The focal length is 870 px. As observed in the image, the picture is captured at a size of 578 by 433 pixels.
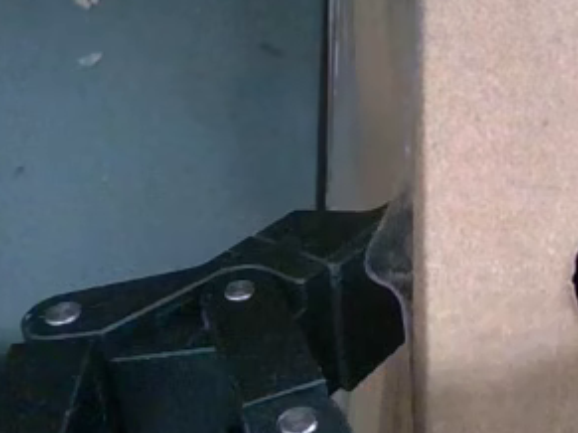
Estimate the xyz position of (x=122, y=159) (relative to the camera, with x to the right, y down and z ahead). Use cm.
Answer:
(-6.3, -2.3, 36.8)

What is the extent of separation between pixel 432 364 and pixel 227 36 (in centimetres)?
26.4

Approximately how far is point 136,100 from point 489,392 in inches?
10.72

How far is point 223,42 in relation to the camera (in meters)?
0.36

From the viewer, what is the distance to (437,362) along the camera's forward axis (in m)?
0.11

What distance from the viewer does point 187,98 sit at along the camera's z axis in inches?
14.29

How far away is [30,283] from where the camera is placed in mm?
376

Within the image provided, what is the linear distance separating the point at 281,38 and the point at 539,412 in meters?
0.27

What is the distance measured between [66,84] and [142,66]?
29 millimetres

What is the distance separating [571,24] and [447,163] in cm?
2.4

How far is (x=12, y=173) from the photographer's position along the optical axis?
0.37 meters

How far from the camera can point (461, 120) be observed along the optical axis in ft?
0.36

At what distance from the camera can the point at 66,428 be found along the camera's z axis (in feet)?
0.32

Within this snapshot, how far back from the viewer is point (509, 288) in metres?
0.11

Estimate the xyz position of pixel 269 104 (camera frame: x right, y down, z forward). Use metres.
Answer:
(-0.007, -0.046, 0.363)

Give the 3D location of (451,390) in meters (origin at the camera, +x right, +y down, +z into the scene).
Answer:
(0.021, 0.023, 0.113)

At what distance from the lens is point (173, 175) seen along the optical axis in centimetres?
36.9
